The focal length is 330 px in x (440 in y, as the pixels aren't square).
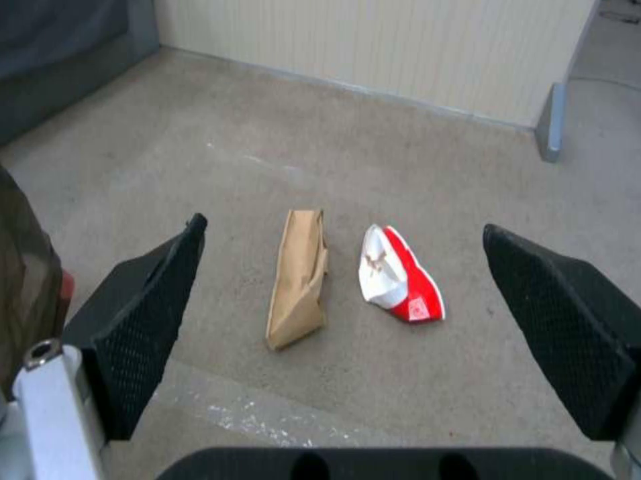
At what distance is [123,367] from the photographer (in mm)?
77

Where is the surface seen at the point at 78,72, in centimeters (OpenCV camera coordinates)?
(-61.2, -31.9, 82.9)

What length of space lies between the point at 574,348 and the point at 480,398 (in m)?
0.41

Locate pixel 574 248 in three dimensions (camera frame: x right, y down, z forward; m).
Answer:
(0.501, 0.013, 0.643)

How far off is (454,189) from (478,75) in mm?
363

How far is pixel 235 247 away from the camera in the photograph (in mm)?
568

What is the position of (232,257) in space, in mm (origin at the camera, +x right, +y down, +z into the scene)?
(-147, 22, 554)

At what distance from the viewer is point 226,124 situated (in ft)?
2.76

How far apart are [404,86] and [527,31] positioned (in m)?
0.33

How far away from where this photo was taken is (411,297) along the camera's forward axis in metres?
0.49

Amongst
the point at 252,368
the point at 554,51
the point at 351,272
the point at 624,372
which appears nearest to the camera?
the point at 624,372

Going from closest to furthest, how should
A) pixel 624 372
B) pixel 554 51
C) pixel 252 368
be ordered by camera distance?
pixel 624 372
pixel 252 368
pixel 554 51

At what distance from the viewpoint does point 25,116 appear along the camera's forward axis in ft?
2.38

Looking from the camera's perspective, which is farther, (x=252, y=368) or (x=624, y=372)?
(x=252, y=368)

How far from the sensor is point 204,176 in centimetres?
69.2

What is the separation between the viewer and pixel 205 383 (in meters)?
0.41

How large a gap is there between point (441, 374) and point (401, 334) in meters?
0.07

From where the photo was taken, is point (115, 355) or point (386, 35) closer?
point (115, 355)

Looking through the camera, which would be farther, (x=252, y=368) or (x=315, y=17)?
(x=315, y=17)

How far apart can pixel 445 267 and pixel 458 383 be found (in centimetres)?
17.9

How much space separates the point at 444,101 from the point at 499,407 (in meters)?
0.75

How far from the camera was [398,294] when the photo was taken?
0.48 m

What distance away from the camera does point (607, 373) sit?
6.9 centimetres
